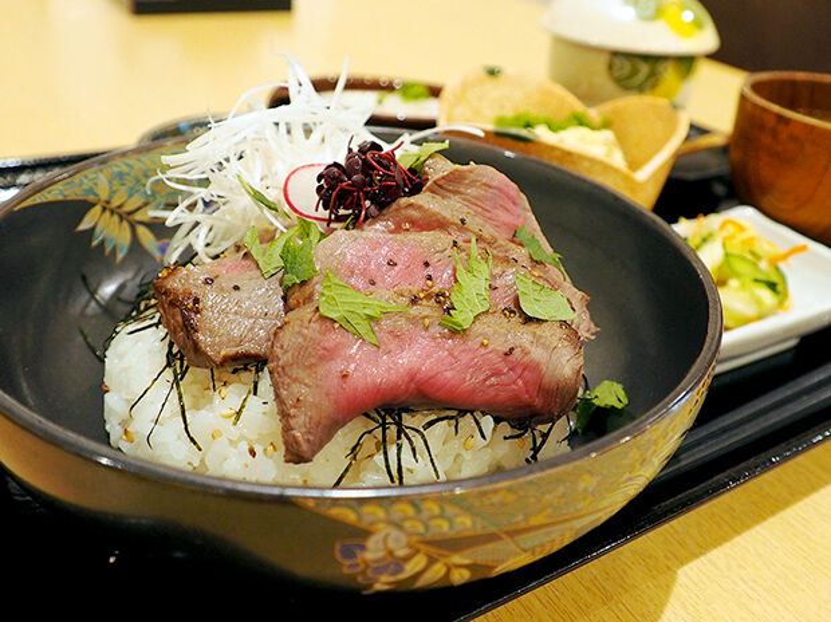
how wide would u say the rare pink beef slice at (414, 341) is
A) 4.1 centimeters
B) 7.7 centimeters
A) 4.1 centimeters
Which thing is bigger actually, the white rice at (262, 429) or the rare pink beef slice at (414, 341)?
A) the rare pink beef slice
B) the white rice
B) the white rice
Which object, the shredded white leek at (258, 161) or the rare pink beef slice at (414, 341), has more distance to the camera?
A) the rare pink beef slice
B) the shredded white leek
B) the shredded white leek
